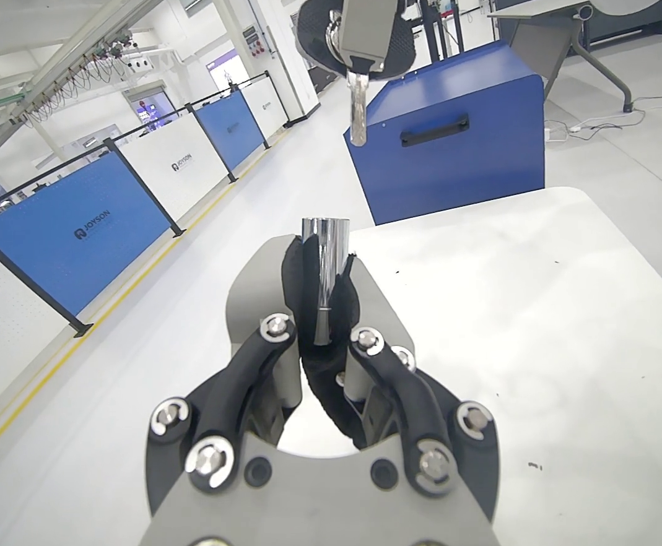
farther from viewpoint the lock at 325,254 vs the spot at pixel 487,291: The spot at pixel 487,291.
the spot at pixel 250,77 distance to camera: 195.4 inches.
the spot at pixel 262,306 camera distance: 3.8 inches.
